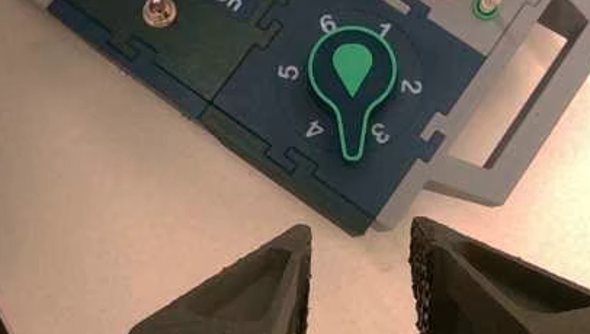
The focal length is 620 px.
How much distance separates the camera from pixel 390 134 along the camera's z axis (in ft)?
1.00

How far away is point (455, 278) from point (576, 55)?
0.794ft

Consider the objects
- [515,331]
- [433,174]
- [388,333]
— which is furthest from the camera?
[388,333]

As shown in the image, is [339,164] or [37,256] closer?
[339,164]

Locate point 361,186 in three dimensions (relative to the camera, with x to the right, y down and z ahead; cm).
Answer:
(3.3, 0.9, 30.1)

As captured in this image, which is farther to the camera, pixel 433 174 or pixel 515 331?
pixel 433 174

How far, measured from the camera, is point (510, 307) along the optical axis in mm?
88

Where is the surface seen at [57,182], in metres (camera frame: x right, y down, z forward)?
(-0.150, 0.009, 0.397)

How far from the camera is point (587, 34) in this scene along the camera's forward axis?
0.30 meters

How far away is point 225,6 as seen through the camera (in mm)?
315

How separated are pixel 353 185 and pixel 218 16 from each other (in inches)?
4.34

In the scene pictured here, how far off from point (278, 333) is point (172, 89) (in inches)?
9.49

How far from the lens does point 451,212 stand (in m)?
0.38

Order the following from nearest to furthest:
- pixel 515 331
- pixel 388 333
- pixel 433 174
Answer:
pixel 515 331
pixel 433 174
pixel 388 333

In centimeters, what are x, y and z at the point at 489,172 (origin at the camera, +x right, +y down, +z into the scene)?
(9.5, 0.2, 29.9)

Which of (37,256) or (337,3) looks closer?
(337,3)

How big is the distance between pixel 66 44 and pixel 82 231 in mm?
123

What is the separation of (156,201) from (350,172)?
0.482 feet

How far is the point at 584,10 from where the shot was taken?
306 millimetres

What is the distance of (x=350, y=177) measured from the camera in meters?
0.30

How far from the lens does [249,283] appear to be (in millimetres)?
102

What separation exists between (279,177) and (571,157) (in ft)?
0.65

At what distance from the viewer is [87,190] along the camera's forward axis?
39.6 centimetres
